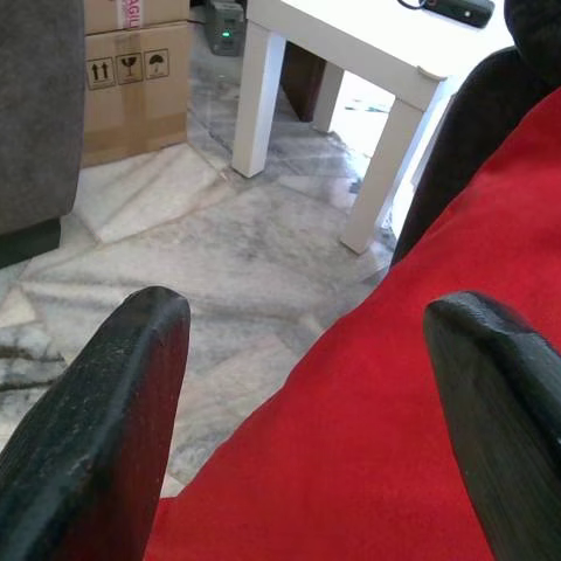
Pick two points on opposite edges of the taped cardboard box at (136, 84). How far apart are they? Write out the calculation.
Real size ~ 22.8 cm
Edges: (134, 155), (138, 31)
Size in pixels = sqrt((138 - 134)**2 + (155 - 31)**2) = 124 px
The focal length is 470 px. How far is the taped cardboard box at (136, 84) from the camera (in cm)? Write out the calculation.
Depth = focal length * real size / size in pixels = 470 * 22.8 / 124 = 86.4 cm
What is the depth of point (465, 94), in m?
0.38
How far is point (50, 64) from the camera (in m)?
0.54
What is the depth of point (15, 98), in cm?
53.6
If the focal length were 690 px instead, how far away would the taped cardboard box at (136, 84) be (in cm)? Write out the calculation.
Depth = focal length * real size / size in pixels = 690 * 22.8 / 124 = 126.9 cm
